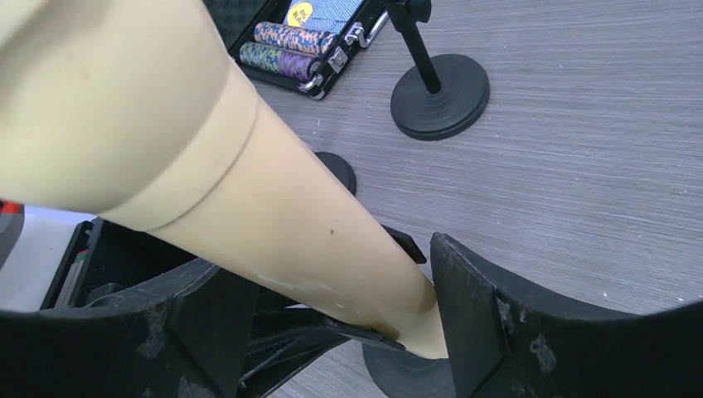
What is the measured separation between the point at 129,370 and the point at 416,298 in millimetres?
104

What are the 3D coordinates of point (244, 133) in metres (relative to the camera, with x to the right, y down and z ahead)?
(-0.023, -0.014, 0.074)

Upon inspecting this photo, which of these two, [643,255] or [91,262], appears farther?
[643,255]

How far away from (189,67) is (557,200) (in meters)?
0.334

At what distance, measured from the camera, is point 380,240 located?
0.401ft

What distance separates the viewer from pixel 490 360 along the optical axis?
86mm

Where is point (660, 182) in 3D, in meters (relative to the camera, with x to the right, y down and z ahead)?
(0.251, -0.015, 0.291)

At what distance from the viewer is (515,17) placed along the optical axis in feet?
1.385

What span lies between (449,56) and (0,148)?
0.437 m

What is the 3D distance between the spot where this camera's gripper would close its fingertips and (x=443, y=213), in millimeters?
232

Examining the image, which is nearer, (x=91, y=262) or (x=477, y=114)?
(x=91, y=262)

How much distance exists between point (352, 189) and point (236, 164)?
341 millimetres

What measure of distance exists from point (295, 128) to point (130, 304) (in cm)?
45.6

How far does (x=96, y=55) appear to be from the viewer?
0.162 feet

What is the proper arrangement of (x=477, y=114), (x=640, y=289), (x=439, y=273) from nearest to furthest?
(x=439, y=273) → (x=640, y=289) → (x=477, y=114)

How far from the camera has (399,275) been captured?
132 mm

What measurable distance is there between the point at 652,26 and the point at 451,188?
249 mm

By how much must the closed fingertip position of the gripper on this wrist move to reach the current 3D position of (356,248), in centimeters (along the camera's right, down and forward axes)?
(0.4, -0.2, -3.8)

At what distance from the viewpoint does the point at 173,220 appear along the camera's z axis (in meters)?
0.071

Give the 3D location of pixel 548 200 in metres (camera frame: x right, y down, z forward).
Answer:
(0.176, 0.000, 0.323)

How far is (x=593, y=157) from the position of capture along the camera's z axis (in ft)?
1.052

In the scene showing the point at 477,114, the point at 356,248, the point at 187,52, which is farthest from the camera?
the point at 477,114

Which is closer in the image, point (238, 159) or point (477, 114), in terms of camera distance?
point (238, 159)

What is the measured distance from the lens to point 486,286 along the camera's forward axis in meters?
0.089

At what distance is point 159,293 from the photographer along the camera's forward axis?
0.267 feet

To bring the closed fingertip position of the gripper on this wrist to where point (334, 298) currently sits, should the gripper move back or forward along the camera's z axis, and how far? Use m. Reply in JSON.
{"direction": "back", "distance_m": 0.032}

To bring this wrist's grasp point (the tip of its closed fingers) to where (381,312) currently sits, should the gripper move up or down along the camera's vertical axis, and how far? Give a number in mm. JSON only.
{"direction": "down", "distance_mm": 25}
